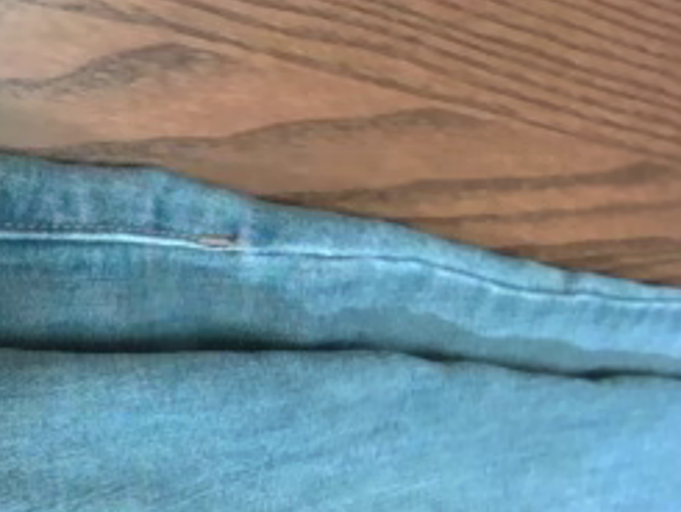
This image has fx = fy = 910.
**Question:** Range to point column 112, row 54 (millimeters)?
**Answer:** 183

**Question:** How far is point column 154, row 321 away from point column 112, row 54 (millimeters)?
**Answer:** 62

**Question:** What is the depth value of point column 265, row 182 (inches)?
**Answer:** 8.6

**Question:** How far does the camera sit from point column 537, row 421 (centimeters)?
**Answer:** 31.7

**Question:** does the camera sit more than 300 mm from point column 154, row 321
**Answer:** Nope

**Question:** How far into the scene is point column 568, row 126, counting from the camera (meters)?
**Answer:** 0.285

